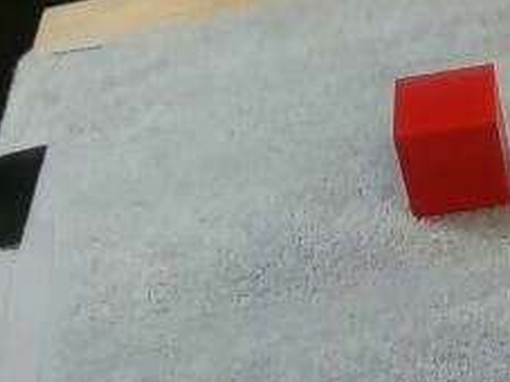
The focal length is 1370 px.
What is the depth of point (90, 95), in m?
0.646
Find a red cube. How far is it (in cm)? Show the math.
Pixel: (448, 131)
Opposite edges: (439, 73), (461, 209)
Size in the image = √((461 - 439)² + (209 - 73)²) = 138 px
True size ≈ 5.2 cm
Distance from the camera = focal length × true size / size in the image = 1370 × 5.2 / 138 = 51.6 cm
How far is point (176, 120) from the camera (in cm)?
61.3
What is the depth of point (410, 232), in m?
0.520
